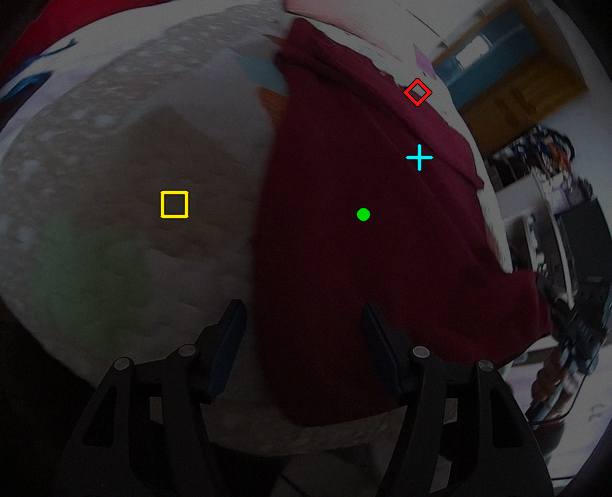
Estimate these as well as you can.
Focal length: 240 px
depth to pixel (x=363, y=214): 0.16m
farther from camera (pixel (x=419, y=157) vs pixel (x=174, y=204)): Pixel (x=419, y=157)
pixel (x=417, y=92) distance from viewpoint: 0.40m
